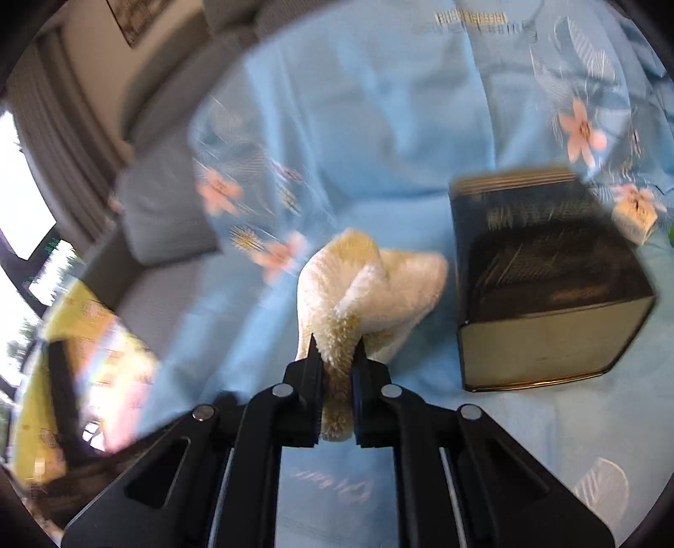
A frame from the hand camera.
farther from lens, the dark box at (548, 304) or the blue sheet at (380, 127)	The blue sheet
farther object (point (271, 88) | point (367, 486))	Point (271, 88)
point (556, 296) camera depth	83mm
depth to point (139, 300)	541mm
